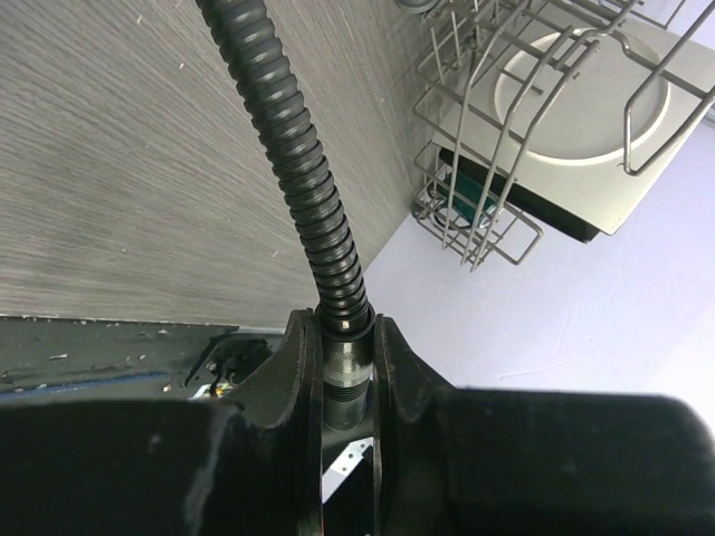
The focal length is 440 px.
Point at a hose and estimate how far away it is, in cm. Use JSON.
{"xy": [241, 27], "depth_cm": 9.0}
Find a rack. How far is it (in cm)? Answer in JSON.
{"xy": [483, 53], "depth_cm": 31.5}
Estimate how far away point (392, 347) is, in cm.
10.9
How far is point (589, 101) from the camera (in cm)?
42.3
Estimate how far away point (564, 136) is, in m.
0.420
